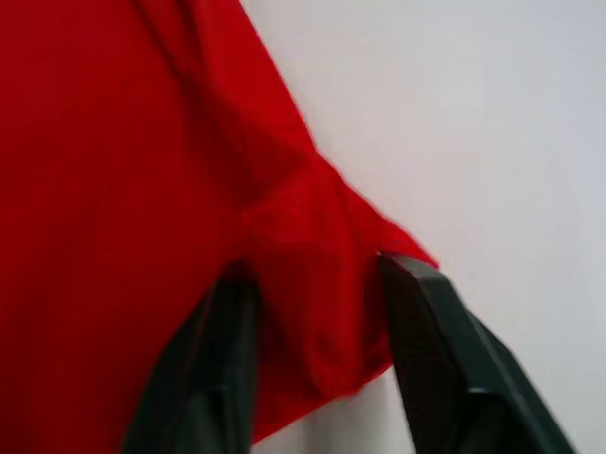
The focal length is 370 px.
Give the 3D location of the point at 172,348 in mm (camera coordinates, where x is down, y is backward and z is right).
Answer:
(22, -64, -23)

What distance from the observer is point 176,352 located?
64 millimetres

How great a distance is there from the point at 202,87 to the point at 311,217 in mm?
59

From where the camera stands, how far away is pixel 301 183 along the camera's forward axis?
0.088 m

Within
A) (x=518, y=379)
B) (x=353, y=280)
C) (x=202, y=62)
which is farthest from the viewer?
(x=202, y=62)

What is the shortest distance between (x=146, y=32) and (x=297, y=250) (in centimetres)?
10.0

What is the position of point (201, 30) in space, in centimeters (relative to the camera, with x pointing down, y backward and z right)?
(-6.2, -11.7, -3.3)

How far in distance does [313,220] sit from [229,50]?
0.069 metres

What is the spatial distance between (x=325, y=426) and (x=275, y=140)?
7.2 cm

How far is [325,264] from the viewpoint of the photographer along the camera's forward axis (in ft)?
0.258

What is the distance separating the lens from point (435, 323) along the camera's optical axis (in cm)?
6.4

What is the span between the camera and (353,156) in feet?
0.399

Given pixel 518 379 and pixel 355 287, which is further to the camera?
pixel 355 287

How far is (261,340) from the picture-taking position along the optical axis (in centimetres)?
7.6

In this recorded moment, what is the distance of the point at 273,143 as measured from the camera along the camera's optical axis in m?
0.097

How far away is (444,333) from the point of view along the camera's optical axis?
0.062 metres

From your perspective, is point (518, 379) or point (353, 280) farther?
point (353, 280)

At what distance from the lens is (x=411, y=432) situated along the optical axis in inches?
2.88

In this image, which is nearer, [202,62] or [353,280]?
[353,280]

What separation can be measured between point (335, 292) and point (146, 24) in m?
0.113

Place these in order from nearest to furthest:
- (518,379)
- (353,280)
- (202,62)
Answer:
(518,379) → (353,280) → (202,62)

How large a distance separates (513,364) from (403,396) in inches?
0.88

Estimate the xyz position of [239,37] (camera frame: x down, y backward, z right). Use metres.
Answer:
(-0.061, -0.120, -0.021)
